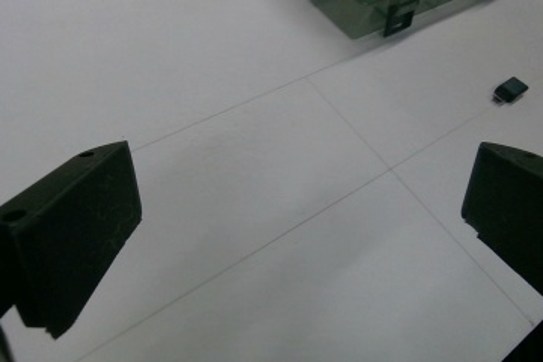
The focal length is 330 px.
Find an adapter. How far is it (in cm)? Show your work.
Position in the image: (510, 88)
Edges: (499, 101), (519, 81)
Apparent size = √((519 - 499)² + (101 - 81)²) = 28 px
Physical size ≈ 2.2 cm
Depth = focal length × physical size / apparent size = 330 × 2.2 / 28 = 25.9 cm
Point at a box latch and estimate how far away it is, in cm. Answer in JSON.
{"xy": [395, 17], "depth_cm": 24.9}
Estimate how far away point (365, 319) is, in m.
0.161
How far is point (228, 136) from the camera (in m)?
0.210
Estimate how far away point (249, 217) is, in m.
0.183
